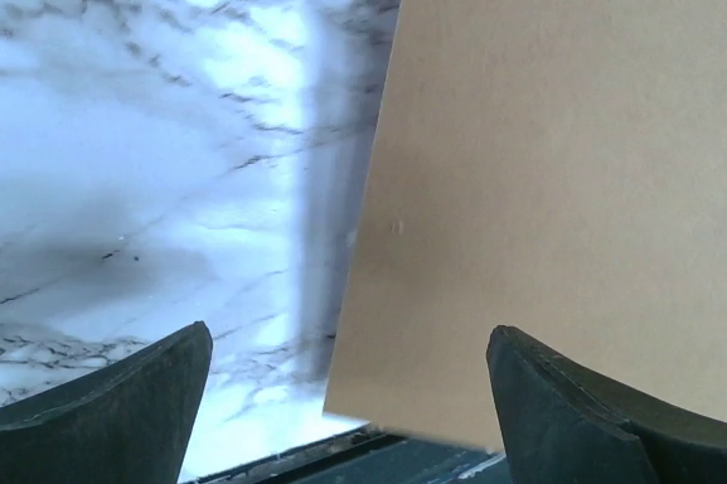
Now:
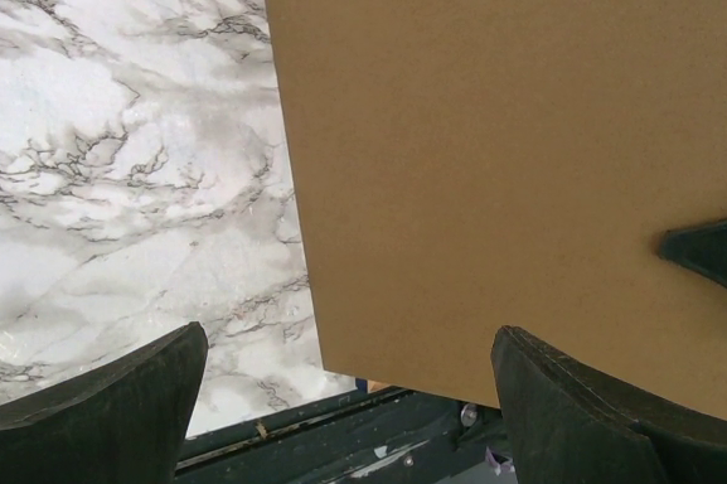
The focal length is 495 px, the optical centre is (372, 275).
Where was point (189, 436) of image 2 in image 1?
[311, 442]
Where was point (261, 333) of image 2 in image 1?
hidden
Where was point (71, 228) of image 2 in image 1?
[229, 95]
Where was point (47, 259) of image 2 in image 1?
[175, 149]
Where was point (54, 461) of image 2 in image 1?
on the gripper
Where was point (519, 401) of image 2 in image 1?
on the gripper
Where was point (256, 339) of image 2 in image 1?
hidden
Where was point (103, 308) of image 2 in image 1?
[248, 253]
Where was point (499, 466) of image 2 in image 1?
hidden
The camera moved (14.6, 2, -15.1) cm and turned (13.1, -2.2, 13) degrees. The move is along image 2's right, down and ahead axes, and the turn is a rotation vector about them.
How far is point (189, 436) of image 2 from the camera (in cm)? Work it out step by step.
In image 1: (311, 442)
Lens distortion: small
With the camera's turn undone = (311, 442) rotated by (-13.1, 2.2, -13) degrees = (381, 588)
Disparity in x = 381 - 189 = 192 px
Pixels from centre = 381 - 372 = 9 px
Depth = (focal length * move right - pixels from centre * move ahead) / disparity = (495 * 14.6 - 9 * (-15.1)) / 192 = (7227 - (-135.9)) / 192 = 7362.9 / 192 = 38.3 cm
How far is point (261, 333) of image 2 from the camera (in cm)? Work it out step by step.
In image 1: hidden, so can't triangulate
Depth: about 40.6 cm
